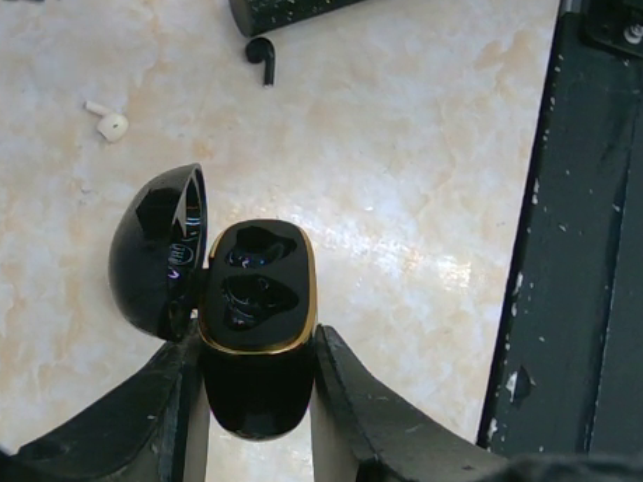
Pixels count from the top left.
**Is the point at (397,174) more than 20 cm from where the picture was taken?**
Yes.

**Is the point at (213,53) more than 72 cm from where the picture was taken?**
No.

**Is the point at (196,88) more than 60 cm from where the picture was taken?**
No.

